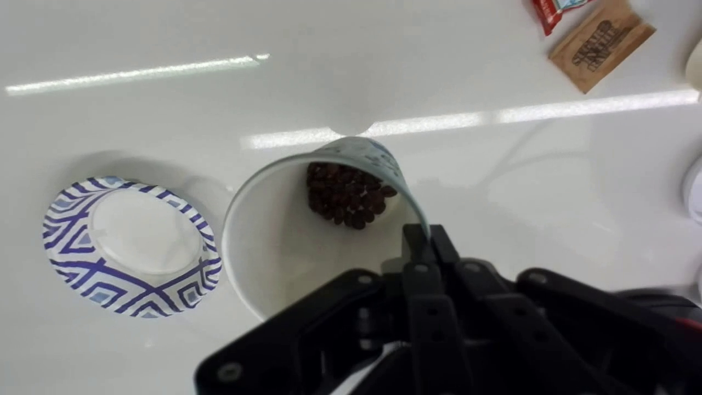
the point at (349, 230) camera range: 245 mm
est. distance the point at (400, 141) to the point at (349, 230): 132 mm
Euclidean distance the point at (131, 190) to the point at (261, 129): 131 mm
